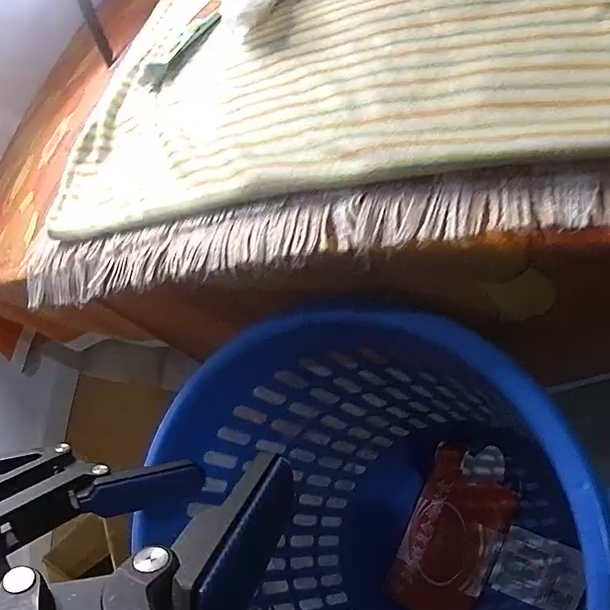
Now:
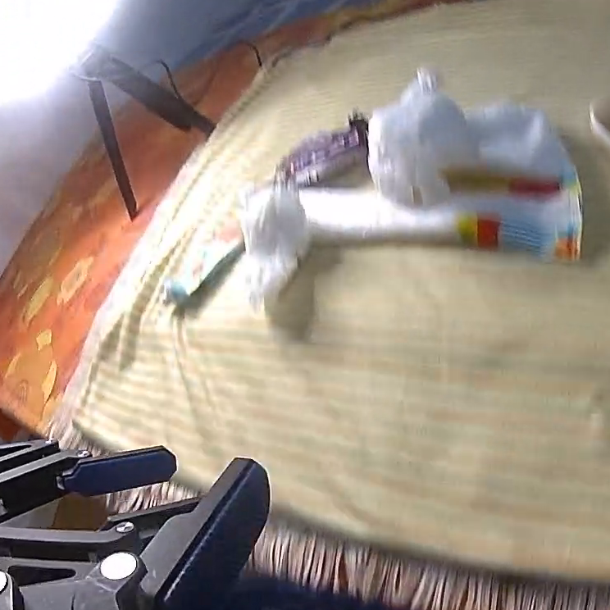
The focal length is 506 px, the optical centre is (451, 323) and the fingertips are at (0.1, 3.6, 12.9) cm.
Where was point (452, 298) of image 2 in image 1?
out of view
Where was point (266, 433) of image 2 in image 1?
[246, 131]
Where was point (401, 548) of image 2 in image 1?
[401, 173]
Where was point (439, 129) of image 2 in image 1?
out of view
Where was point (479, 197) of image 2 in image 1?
out of view
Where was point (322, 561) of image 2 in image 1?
[306, 224]
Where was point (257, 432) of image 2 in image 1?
[237, 135]
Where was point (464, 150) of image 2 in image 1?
out of view
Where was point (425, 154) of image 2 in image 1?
out of view
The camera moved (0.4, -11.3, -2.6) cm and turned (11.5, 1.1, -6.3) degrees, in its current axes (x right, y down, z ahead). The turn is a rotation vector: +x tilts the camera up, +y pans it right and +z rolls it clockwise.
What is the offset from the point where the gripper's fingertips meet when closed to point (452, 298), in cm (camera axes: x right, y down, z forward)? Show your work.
In image 1: out of view, so can't triangulate
Estimated depth ≈ 25.5 cm
Right of the camera = (x - centre x) * depth / focal length = (452 - 451) * 25.5 / 506 = 0.1 cm
Down from the camera = (y - centre y) * depth / focal length = (298 - 323) * 25.5 / 506 = -1.3 cm
From the fingertips = (right, down, depth) - fingertips = (0.1, -1.3, 25.5) - (0.1, 3.6, 12.9) = (0.0, -4.9, 12.6) cm
Between the fingers? no
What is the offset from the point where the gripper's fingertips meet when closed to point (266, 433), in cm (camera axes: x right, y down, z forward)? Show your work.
In image 1: (246, 131)
Lens distortion: too large to triangulate
Estimated depth ≈ 24.6 cm
Right of the camera ≈ -9.7 cm
Down from the camera ≈ 5.7 cm
From the fingertips = (right, down, depth) - fingertips = (-9.7, 5.7, 24.6) - (0.1, 3.6, 12.9) = (-9.8, 2.1, 11.7) cm
Between the fingers? no
